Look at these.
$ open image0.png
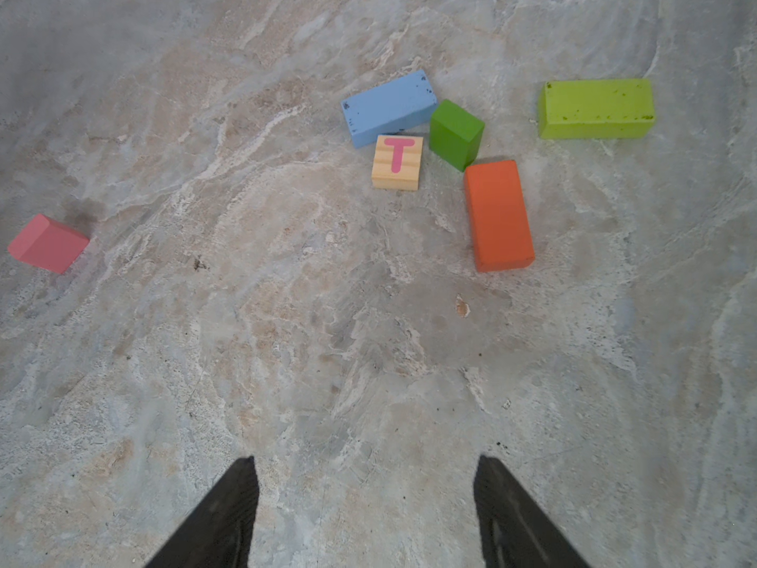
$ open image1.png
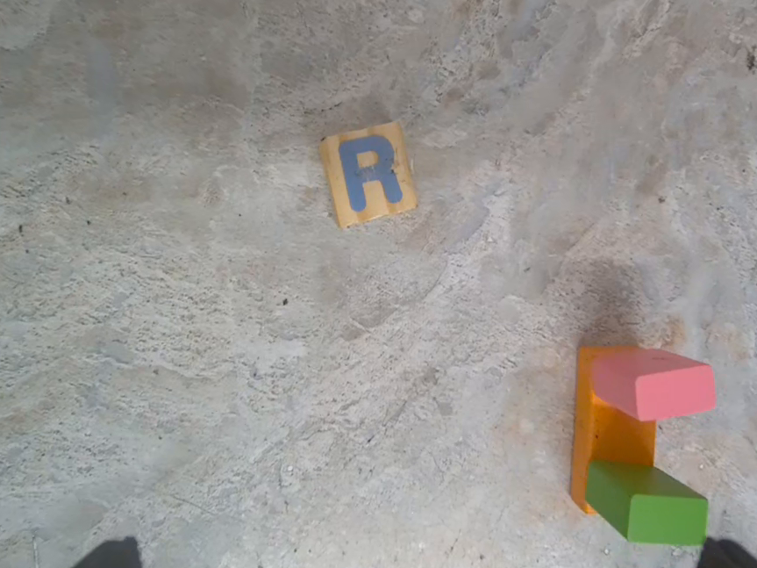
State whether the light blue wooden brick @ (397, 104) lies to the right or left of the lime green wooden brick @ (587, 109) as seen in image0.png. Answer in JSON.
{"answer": "left"}
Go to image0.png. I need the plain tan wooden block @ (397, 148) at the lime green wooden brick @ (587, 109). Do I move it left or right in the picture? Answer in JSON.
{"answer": "right"}
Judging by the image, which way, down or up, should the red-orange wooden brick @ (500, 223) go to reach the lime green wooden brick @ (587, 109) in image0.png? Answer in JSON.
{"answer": "up"}
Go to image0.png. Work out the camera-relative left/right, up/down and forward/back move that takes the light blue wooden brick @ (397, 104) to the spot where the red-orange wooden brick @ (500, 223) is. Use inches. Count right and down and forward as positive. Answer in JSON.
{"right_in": 2.2, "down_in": 3.1, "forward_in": -1.3}
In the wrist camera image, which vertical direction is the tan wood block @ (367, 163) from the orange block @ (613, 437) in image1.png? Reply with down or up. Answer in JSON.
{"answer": "up"}
